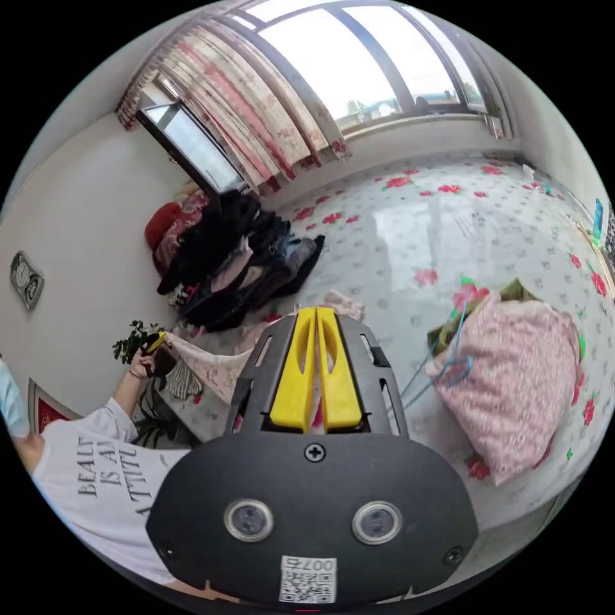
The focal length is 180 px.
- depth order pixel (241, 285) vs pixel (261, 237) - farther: pixel (241, 285)
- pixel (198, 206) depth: 1207 mm
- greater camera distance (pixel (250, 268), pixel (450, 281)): pixel (250, 268)
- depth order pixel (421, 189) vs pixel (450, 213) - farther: pixel (421, 189)
